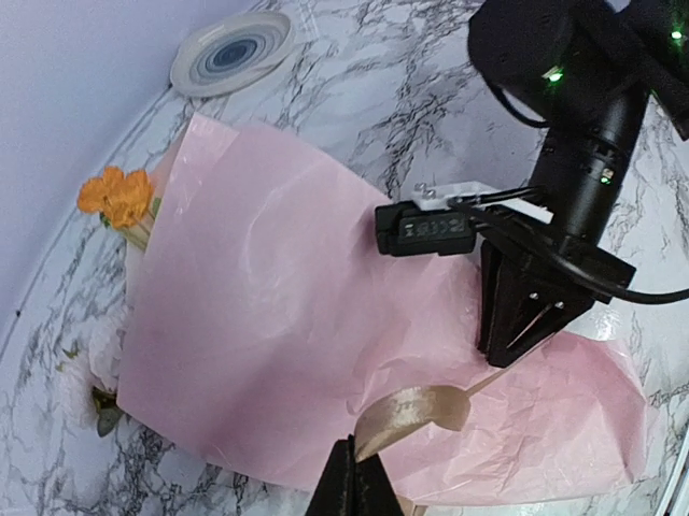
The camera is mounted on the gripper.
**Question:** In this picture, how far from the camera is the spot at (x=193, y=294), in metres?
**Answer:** 0.192m

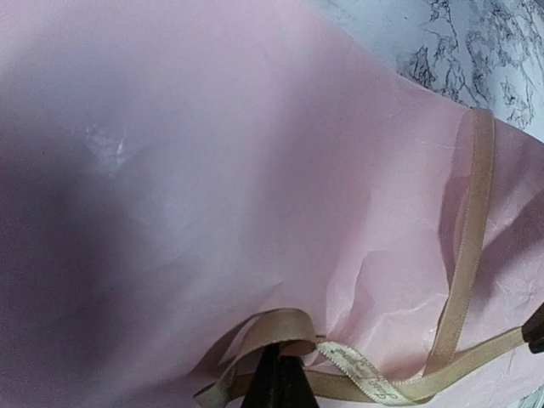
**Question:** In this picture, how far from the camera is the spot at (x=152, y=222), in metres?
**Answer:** 0.108m

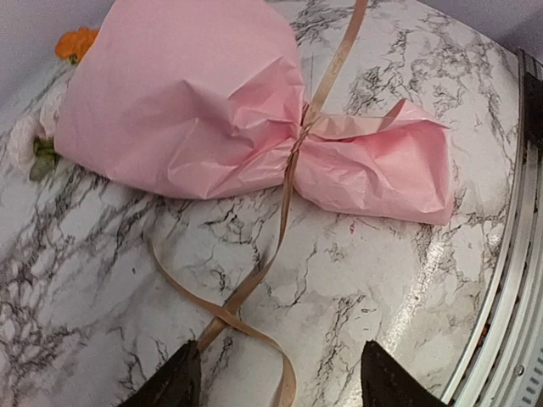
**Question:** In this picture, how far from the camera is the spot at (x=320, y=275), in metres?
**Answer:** 0.221m

